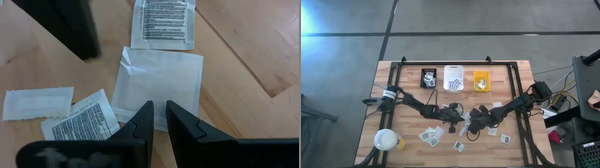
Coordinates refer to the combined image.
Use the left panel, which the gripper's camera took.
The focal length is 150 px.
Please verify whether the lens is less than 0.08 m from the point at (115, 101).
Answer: No.
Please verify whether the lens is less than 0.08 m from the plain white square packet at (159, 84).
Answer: No.
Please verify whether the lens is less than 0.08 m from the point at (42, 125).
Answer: No.
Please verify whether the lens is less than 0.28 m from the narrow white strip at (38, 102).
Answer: Yes.
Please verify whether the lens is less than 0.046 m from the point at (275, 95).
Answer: No.
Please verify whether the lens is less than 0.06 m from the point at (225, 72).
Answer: No.
